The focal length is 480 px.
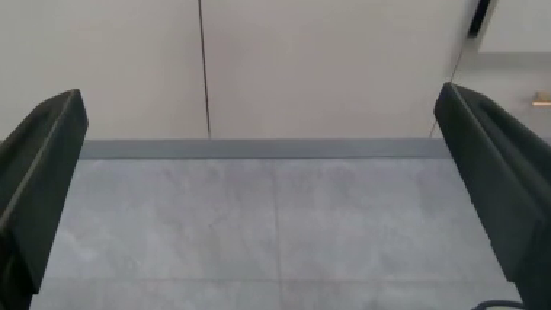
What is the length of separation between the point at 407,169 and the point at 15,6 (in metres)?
0.82

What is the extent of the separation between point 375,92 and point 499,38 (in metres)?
0.21

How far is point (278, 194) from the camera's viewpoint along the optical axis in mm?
1005

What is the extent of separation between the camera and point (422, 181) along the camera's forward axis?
1031mm

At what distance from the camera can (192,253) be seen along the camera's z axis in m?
0.90

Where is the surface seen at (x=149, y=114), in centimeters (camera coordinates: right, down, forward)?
(-23.9, -7.7, 86.8)

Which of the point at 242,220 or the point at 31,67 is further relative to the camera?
the point at 242,220

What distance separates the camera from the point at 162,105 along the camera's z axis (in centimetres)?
85.5

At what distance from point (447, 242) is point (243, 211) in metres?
0.39

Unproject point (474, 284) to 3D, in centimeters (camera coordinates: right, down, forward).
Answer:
(34.2, 22.3, 87.3)

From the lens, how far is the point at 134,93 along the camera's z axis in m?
0.83

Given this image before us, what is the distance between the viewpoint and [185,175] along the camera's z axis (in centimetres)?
103.1

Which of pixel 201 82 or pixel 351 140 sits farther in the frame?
pixel 351 140

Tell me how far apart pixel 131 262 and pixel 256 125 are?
0.35 m

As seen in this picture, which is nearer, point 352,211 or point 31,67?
point 31,67

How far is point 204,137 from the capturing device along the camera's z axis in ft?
3.05

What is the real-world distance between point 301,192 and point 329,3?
16.69 inches

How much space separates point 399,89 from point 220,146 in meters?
0.39

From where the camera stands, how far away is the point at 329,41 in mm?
775

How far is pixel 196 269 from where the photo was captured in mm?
874

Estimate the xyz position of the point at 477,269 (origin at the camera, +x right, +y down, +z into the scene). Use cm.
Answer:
(35.5, 20.2, 89.3)
